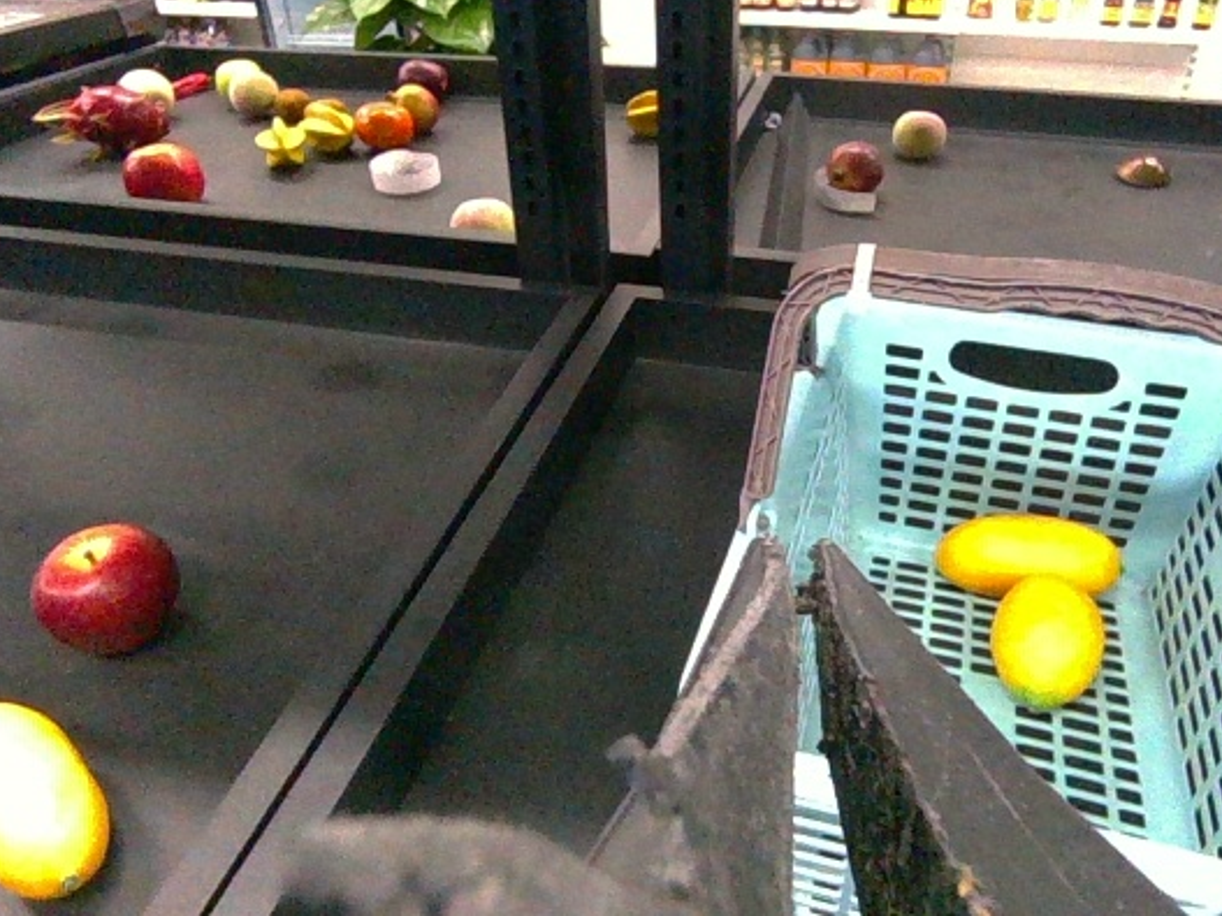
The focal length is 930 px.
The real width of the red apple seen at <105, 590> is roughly 3.2 in.
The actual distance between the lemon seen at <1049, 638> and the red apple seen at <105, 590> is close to 22.9 in.
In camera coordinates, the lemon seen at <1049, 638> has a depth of 21.1 in.
